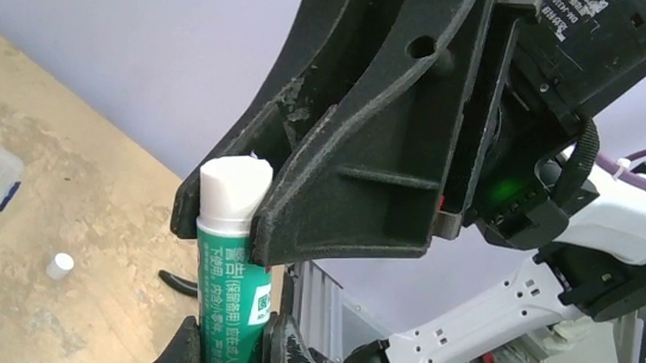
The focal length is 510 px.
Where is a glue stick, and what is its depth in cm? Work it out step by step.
Position in the image: (233, 282)
Endpoints: (199, 293), (269, 294)
Span in the image = sqrt((269 - 199)**2 + (294 - 293)**2) = 70 px
True span ~ 1.7 cm
Distance = focal length * true span / span in the image = 510 * 1.7 / 70 = 12.4 cm
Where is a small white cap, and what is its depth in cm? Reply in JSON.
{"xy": [58, 266], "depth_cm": 50.2}
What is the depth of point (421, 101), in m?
0.16
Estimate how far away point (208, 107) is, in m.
0.74
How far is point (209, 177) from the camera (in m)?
0.12
